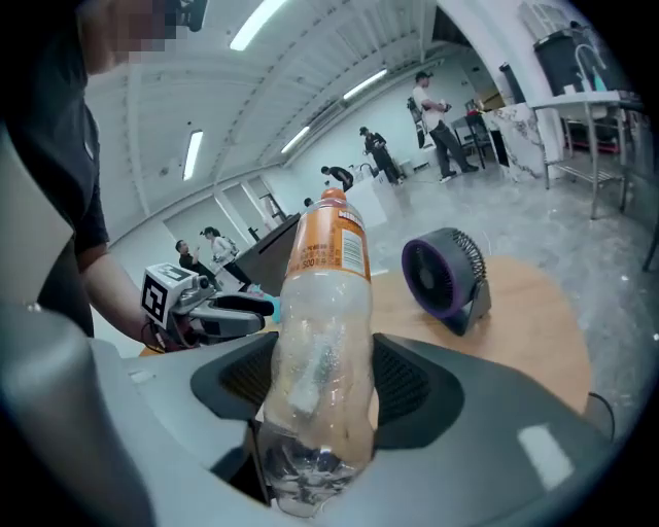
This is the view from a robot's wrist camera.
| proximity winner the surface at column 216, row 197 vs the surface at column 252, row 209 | the surface at column 216, row 197 |
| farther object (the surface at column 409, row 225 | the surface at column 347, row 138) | the surface at column 347, row 138 |
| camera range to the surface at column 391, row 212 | 2.24 metres |
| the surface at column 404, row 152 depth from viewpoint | 3.71 metres |
